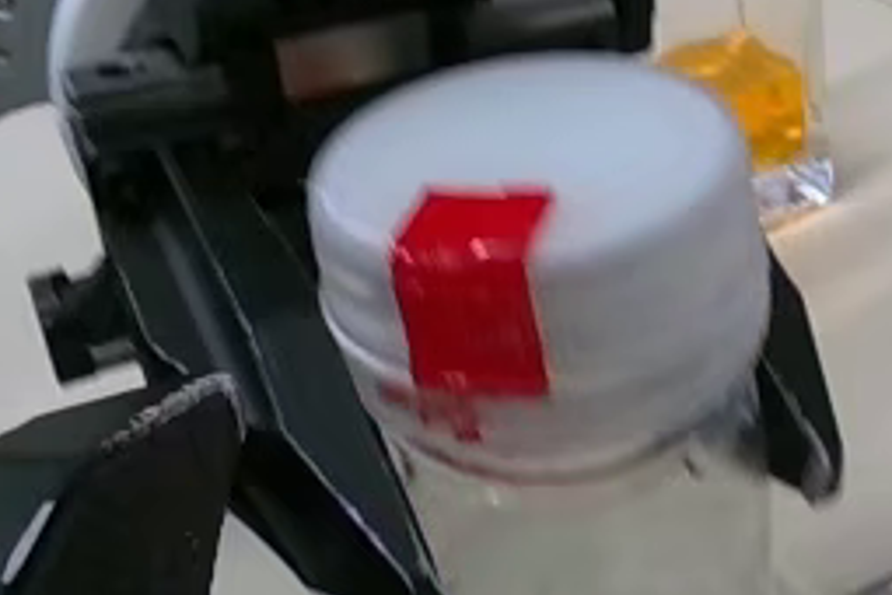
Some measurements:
Question: To push the white cap @ (582, 264) off the farther of the photo's left and right edges, which side of it do I poke, right or left?
Answer: Right.

Question: Would a gripper nudging the white cap @ (582, 264) straight to the image's closest side edge push it left or right?
Answer: Right.

